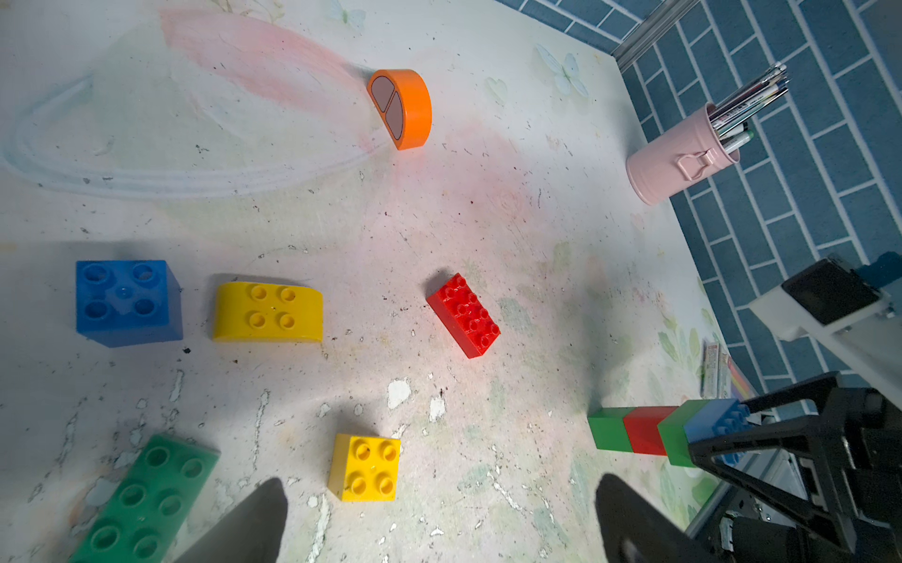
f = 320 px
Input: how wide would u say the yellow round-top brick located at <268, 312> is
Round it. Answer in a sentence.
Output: For the yellow round-top brick located at <268, 312>, the width is 3 cm.
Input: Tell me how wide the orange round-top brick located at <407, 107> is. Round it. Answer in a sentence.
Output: The width across the orange round-top brick located at <407, 107> works out to 5 cm.
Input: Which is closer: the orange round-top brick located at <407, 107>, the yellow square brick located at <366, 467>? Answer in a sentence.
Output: Weighing the orange round-top brick located at <407, 107> against the yellow square brick located at <366, 467> for camera distance, the nearer is the yellow square brick.
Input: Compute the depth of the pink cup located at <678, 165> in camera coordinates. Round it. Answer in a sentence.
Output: From where the picture was taken, the pink cup located at <678, 165> is about 49 cm away.
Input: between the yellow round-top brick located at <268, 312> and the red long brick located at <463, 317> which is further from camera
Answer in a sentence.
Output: When the yellow round-top brick located at <268, 312> and the red long brick located at <463, 317> are compared by camera distance, the farther is the red long brick.
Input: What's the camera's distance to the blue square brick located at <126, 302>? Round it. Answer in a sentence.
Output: Measured from the camera, the blue square brick located at <126, 302> is 15 cm away.
